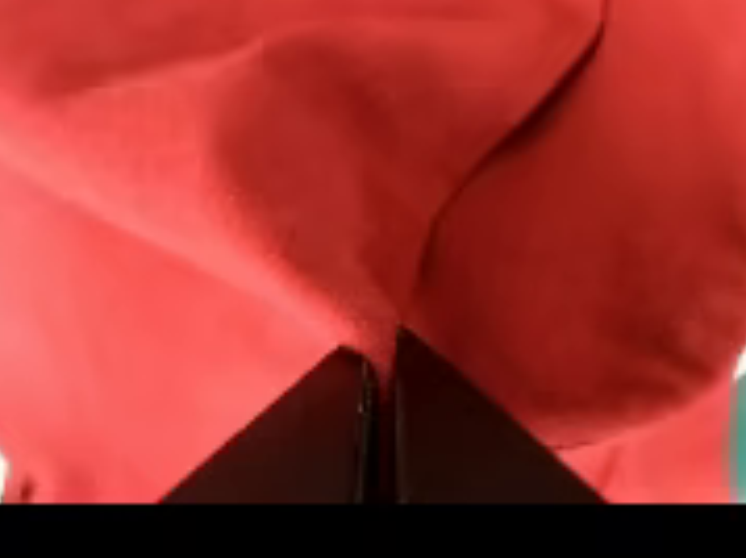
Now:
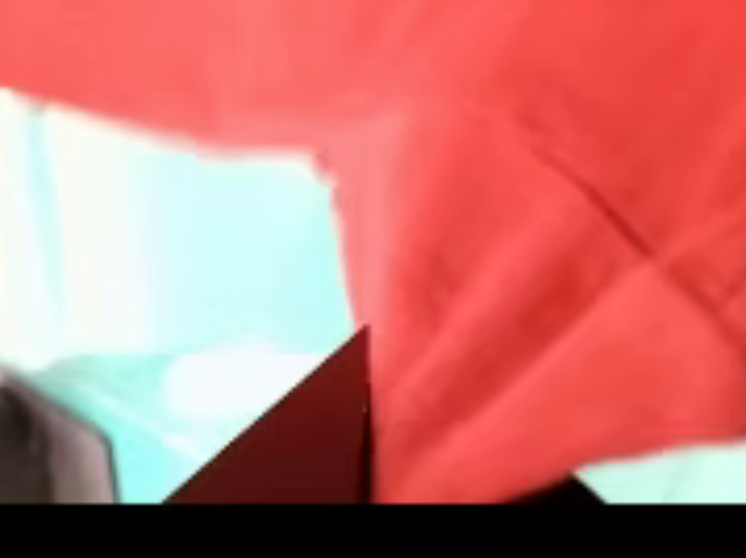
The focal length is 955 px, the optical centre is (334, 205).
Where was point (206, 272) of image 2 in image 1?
out of view
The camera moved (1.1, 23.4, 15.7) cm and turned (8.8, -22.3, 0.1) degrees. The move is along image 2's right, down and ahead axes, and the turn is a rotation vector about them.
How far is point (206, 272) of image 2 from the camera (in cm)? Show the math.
Same point in image 1: out of view, so can't triangulate
Depth ≈ 43.5 cm
